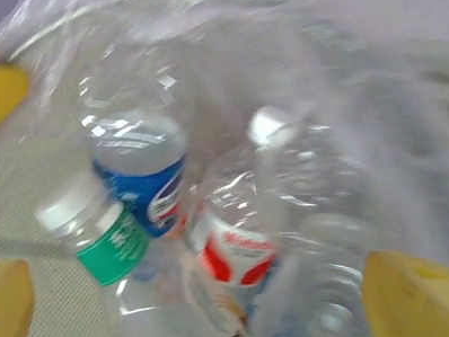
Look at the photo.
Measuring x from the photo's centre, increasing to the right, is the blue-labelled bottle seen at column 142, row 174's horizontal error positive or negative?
Negative.
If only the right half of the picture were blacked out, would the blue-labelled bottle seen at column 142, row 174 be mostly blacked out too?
No.
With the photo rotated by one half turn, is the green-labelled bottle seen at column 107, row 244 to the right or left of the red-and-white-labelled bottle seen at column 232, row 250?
Right.
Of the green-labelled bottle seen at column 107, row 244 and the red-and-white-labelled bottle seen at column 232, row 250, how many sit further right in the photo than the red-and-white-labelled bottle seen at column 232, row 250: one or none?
None.
